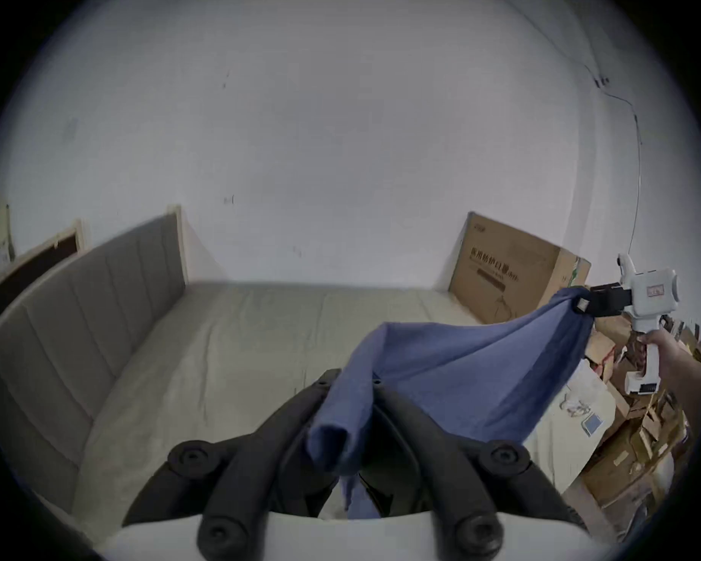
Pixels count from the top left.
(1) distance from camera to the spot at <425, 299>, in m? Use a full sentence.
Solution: The spot at <425, 299> lies at roughly 1.111 meters from the camera.
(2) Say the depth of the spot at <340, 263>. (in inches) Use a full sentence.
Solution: The distance from the camera to the spot at <340, 263> is 42.4 inches.
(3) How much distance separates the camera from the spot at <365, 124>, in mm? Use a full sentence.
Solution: From the lens, the spot at <365, 124> is about 804 millimeters away.
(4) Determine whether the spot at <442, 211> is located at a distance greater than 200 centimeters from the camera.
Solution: no
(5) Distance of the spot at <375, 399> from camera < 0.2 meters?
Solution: yes
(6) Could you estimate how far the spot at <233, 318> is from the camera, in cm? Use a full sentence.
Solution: The distance from the camera to the spot at <233, 318> is 72.7 centimeters.
